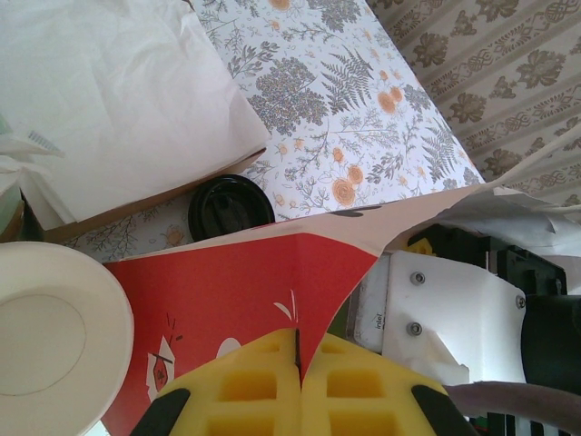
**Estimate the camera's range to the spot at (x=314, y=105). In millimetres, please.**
503 mm

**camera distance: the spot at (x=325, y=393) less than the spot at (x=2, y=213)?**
Yes

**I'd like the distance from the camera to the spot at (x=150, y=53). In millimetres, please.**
334 mm

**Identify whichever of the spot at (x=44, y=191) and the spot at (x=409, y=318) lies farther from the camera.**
The spot at (x=44, y=191)

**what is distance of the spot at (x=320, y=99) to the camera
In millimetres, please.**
513 mm

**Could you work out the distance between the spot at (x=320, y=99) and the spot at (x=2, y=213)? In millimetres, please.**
421 mm

